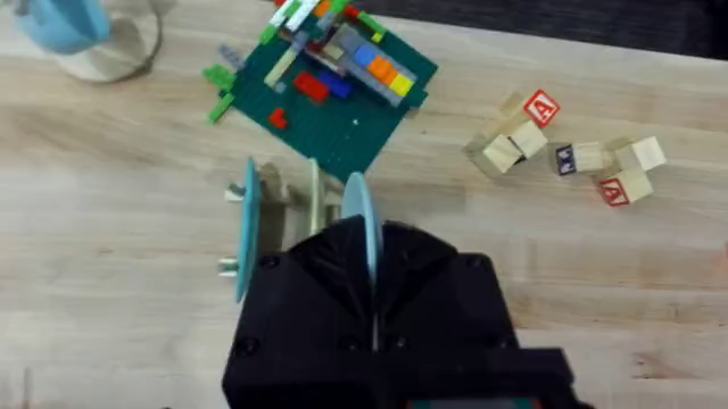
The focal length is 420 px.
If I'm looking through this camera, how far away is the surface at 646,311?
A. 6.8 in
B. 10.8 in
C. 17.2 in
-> C.
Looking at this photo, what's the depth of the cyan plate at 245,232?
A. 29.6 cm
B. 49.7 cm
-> A.
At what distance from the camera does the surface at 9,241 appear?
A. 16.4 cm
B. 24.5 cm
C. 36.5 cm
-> C.
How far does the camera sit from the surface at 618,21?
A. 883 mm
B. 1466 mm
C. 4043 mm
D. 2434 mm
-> B.
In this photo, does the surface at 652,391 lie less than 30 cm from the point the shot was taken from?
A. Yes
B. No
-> B.
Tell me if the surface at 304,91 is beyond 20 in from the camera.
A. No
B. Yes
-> A.
